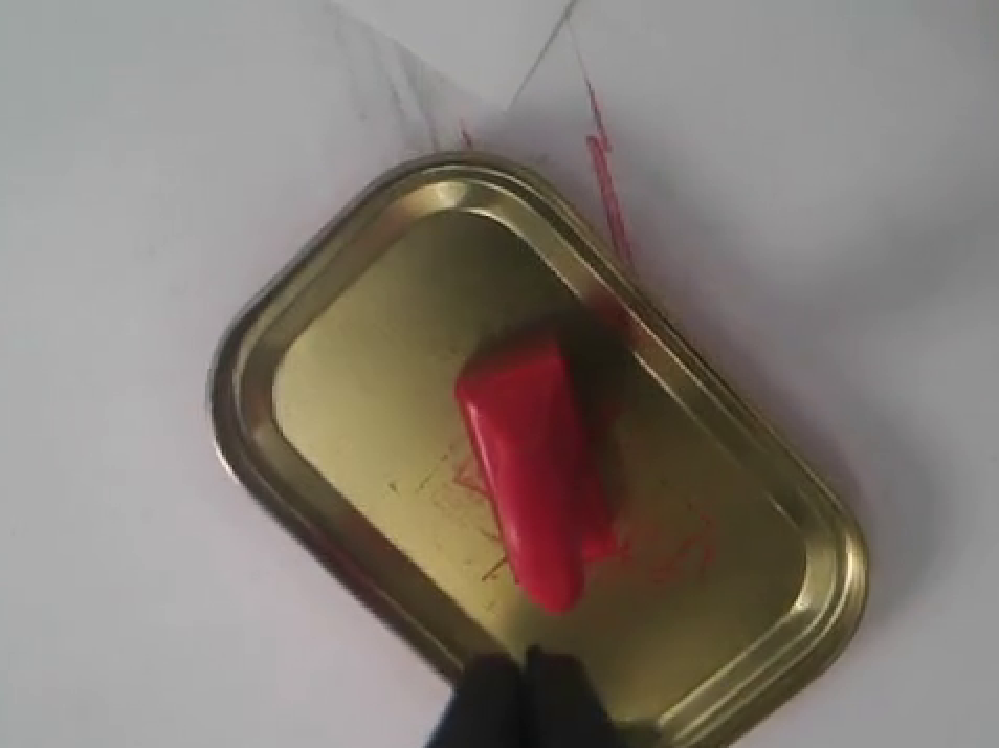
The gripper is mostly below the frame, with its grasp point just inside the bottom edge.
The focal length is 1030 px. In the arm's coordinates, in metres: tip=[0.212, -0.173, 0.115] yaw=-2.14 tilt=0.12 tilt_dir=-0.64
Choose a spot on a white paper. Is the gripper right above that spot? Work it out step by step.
White paper: pixel (484, 42)
Where the gripper would land: (513, 529)
Error right in the image ≈ -0.005 m
Error up in the image ≈ 0.088 m
Image right, in the arm's axes = (cos(yaw), sin(yaw)) = (cos(-2.14), sin(-2.14)) = (-0.539, -0.842)
Image up, in the arm's axes = (-sin(yaw), cos(yaw)) = (0.842, -0.539)
Move = error right × image right + error up × image up = -0.005 × (-0.539, -0.842) + 0.088 × (0.842, -0.539) = (0.077, -0.043) m
New position = tip + move = (0.212, -0.173) + (0.077, -0.043) = (0.289, -0.216) m
Length of the move = √(0.077² + (-0.043)²) = 0.088 m
Lined up (within 0.02 m)? 0.088 ≥ 0.02, so no
